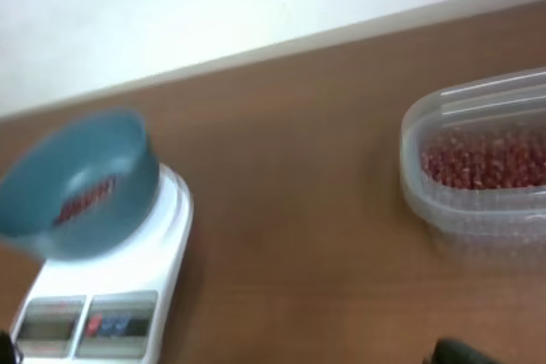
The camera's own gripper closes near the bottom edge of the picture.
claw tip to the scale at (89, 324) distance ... 12.1 in
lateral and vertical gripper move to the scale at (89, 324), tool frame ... 4.7 in left and 7.1 in down
